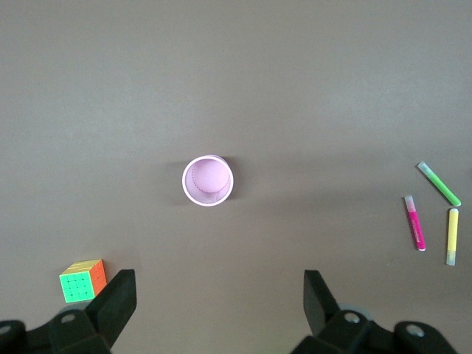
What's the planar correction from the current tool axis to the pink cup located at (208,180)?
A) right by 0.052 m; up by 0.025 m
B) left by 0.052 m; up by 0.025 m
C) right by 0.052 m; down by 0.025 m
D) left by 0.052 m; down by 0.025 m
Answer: B
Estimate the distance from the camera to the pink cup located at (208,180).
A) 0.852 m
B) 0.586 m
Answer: B
